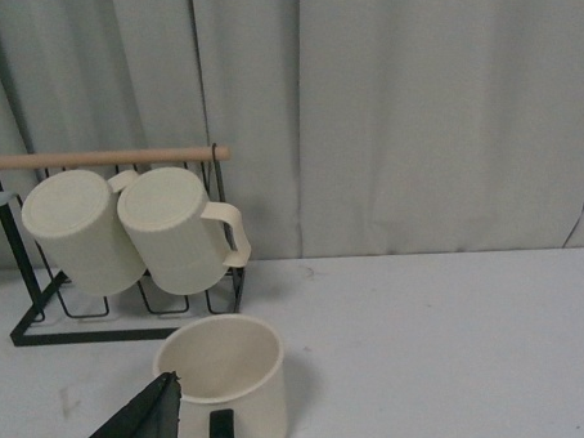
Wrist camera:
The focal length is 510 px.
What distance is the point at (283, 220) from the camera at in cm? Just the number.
61.1
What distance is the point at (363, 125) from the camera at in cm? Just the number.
53.8
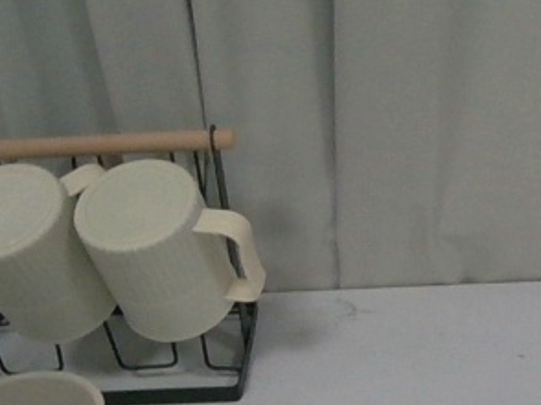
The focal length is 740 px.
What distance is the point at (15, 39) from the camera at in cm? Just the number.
54.0
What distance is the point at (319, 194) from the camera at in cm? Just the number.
58.8
